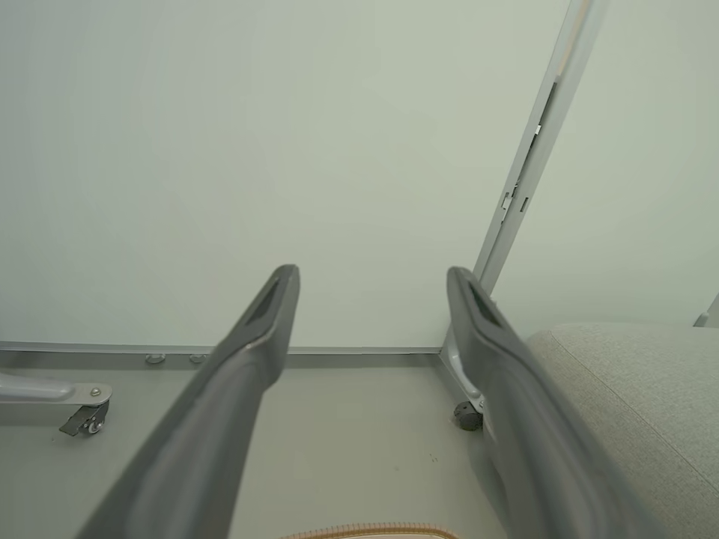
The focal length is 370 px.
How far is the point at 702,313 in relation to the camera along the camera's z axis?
1136 millimetres

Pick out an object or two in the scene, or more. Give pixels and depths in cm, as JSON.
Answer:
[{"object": "seat", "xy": [690, 403], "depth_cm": 45.5}]

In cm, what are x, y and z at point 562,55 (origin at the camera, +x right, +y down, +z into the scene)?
(37.5, -39.5, 65.4)

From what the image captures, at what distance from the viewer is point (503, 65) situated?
63.4 centimetres

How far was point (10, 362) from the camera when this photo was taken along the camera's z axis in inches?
25.55

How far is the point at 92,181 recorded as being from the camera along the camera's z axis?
545 mm

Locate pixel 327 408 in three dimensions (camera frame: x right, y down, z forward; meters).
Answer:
(-0.063, 0.283, 0.757)

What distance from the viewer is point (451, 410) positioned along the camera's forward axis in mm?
831

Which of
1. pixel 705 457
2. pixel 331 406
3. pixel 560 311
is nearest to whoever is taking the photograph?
pixel 705 457

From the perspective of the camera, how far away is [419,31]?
572 millimetres

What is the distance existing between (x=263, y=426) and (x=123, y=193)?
0.47 m

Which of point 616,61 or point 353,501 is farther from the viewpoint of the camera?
point 616,61

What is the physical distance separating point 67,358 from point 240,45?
0.67 metres

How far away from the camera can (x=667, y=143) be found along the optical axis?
2.620 ft

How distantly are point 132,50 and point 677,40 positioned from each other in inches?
38.62

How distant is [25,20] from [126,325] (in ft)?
1.58

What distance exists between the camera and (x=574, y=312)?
0.97m

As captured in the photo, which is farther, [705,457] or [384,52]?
[384,52]
